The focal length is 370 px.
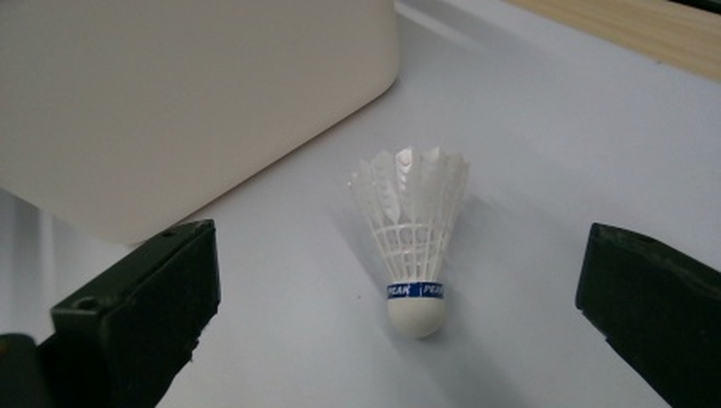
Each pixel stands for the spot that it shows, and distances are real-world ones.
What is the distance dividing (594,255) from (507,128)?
16.3cm

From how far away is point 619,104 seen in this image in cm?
22.0

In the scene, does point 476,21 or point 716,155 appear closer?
point 716,155

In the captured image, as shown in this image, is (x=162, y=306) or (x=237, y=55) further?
(x=237, y=55)

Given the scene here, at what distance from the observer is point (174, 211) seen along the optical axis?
0.755 feet

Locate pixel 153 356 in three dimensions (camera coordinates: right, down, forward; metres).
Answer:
(-0.037, 0.027, 0.066)

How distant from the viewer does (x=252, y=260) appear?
0.722 ft

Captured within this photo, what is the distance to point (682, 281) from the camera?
0.07 m

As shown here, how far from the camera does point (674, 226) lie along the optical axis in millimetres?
174

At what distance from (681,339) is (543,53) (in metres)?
0.24

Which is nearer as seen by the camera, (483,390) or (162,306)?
(162,306)

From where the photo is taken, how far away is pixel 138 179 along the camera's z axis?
0.20 metres

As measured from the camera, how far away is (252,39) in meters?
0.18

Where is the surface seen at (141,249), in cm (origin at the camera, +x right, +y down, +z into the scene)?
(-4.5, 0.9, 7.6)

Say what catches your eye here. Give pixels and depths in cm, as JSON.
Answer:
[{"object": "white feathered shuttlecock", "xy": [412, 247], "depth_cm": 16.9}]

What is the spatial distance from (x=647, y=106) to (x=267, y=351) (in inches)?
10.00

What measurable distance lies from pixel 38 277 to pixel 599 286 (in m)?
0.33

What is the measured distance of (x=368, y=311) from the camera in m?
0.19
